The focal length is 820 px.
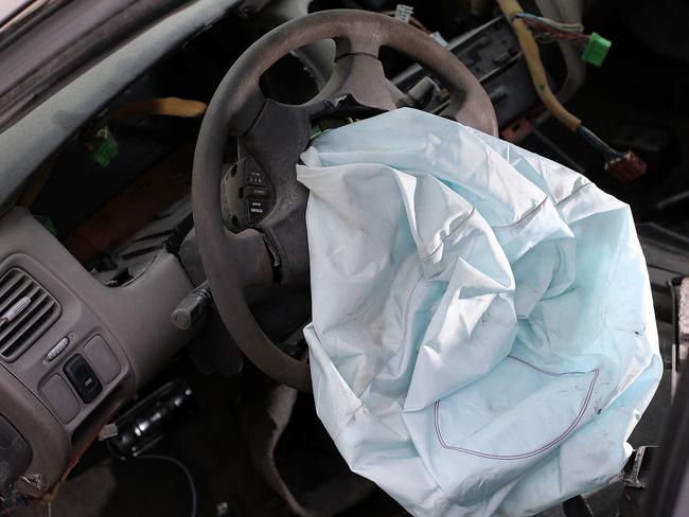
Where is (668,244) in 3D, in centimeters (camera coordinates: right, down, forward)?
(67, -3, 168)

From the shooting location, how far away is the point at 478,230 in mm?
991

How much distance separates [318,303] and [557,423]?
319 mm

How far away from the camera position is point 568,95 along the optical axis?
1791 mm

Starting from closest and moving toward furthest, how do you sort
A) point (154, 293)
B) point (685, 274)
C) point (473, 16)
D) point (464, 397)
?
point (464, 397) → point (154, 293) → point (685, 274) → point (473, 16)

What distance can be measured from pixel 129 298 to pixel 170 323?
0.09 metres

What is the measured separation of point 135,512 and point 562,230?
1090 millimetres

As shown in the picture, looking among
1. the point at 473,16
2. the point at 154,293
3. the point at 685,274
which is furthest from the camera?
the point at 473,16

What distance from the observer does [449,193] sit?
3.28 ft

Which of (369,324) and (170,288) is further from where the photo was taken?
(170,288)

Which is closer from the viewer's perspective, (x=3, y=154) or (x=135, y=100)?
(x=3, y=154)

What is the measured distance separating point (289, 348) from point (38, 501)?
53 cm

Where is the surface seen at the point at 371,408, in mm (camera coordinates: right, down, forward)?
(33, 184, 998)

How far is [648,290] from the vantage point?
102 centimetres

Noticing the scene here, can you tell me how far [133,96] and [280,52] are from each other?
27.3 inches

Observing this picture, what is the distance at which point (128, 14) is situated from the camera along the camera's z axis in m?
1.13

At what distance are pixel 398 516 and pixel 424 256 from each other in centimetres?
67

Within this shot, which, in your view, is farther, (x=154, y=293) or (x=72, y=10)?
(x=154, y=293)

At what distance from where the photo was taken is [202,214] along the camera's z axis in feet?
3.21

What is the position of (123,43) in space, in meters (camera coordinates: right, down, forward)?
(-0.32, -0.31, 1.18)

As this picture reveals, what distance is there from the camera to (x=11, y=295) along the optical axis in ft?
3.70

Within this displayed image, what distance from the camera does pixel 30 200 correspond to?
1.23 meters

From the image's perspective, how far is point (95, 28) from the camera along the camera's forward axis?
1.08 meters
